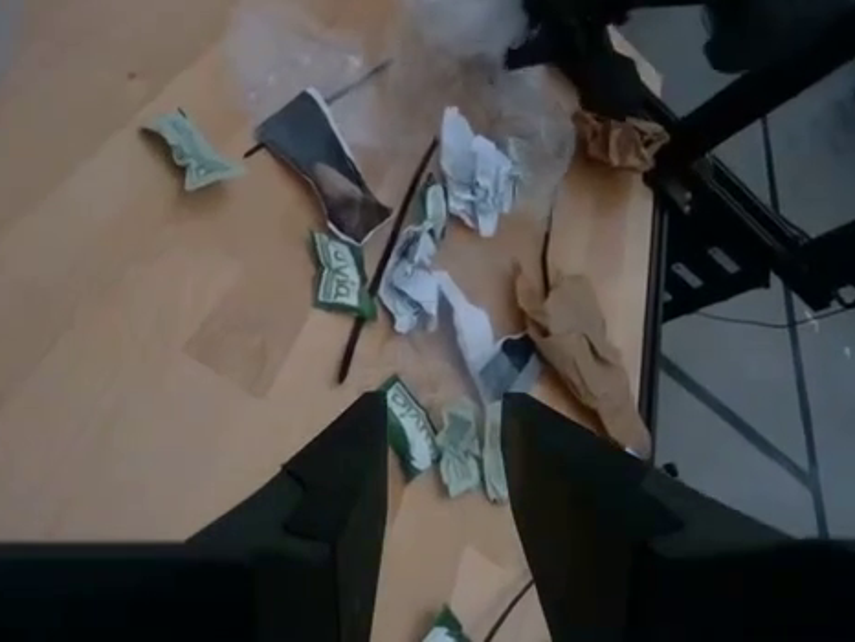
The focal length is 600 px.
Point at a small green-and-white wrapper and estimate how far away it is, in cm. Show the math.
Location: (410, 424)
Opposite edges: (391, 377), (422, 471)
Span in pixels = √((422 - 391)² + (471 - 377)²) = 99 px
Physical span ≈ 5.2 cm
Depth = focal length · physical span / span in pixels = 600 · 5.2 / 99 = 31.5 cm
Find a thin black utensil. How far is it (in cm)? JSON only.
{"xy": [410, 195], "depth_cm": 39.1}
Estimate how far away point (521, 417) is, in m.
0.095
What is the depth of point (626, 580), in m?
0.062
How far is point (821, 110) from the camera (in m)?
3.938
